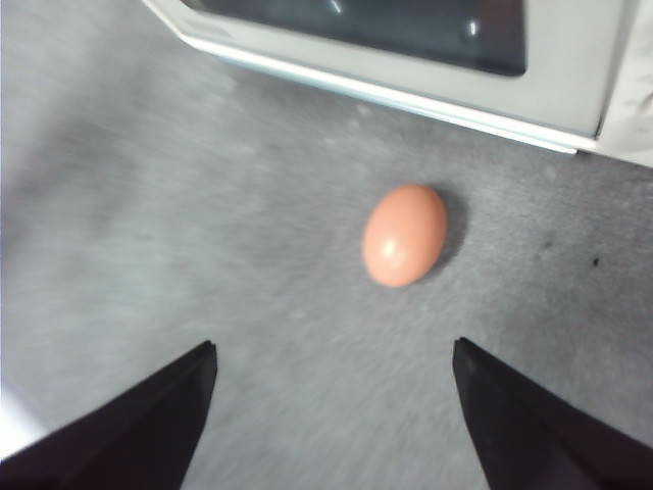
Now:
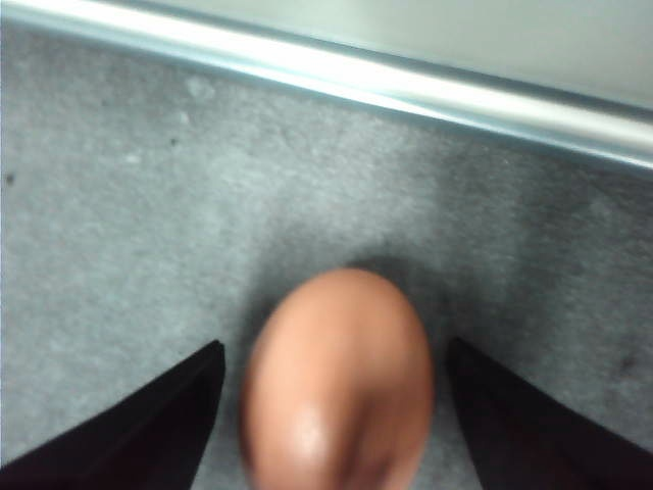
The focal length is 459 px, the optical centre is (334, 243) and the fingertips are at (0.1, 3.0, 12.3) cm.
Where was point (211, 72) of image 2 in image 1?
[372, 104]
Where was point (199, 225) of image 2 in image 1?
[356, 171]
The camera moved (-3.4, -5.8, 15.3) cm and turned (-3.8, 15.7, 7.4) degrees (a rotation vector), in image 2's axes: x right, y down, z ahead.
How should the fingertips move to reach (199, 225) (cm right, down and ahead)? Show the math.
Match in image 1: (356, 171)
Lens distortion: small
With the camera's turn undone = (356, 171) rotated by (3.8, -15.7, -7.4) degrees = (216, 143)
Parallax in y = 143 − 225 = -82 px
Pixels from centre = 143 − 243 = -100 px
Depth = (focal length × move down − pixels from centre × move ahead) / parallax = (459 × (-5.8) − (-100) × 15.3) / (-82) = (-2662.2 − (-1530)) / (-82) = -1132.2 / (-82) = 13.8 cm
Right of the camera = (x − centre x) × depth / focal length = (199 − 334) × 13.8 / 459 = -4.1 cm
Down from the camera = (y − centre y) × depth / focal length = (225 − 243) × 13.8 / 459 = -0.5 cm
From the fingertips = (right, down, depth) − fingertips = (-4.1, -0.5, 13.8) − (0.1, 3.0, 12.3) = (-4.2, -3.5, 1.5) cm
Between the fingers? no
